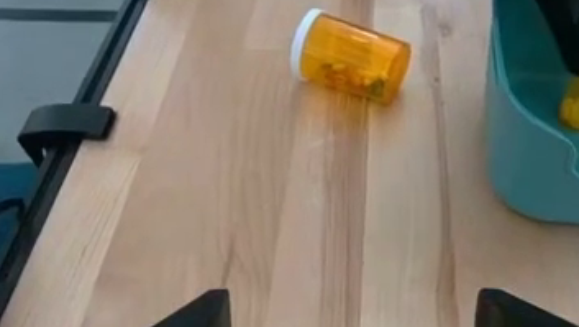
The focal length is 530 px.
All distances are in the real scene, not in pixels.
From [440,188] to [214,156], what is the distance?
0.137 meters

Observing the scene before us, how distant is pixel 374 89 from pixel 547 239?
0.450 feet

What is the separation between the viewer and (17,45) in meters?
1.869

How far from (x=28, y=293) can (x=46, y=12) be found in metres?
1.959

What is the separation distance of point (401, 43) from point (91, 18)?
5.991 feet

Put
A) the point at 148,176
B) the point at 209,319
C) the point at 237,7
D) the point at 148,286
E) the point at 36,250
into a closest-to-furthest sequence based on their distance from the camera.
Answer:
1. the point at 209,319
2. the point at 148,286
3. the point at 36,250
4. the point at 148,176
5. the point at 237,7

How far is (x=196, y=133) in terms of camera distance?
34.6 centimetres

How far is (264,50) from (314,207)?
0.484 ft

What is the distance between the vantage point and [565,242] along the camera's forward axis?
10.72 inches

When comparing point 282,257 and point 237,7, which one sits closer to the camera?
point 282,257

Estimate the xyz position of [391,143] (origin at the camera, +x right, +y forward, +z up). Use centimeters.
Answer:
(6.3, 32.8, 1.2)

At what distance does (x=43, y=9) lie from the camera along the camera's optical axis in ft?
6.583

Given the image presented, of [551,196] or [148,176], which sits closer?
[551,196]

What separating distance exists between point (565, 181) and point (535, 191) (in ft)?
0.060

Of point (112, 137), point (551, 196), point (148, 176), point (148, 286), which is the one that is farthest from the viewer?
point (112, 137)

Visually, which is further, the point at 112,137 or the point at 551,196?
the point at 112,137

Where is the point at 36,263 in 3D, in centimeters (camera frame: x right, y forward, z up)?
(-13.9, 28.9, -5.5)

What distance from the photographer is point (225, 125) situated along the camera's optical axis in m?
0.348

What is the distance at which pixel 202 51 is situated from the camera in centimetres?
40.1

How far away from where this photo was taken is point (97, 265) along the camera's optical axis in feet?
0.936

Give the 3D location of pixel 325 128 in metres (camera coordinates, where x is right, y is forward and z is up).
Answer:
(0.023, 0.339, 0.021)

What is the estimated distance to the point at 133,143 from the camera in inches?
13.57

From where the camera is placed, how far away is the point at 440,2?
42.0 cm
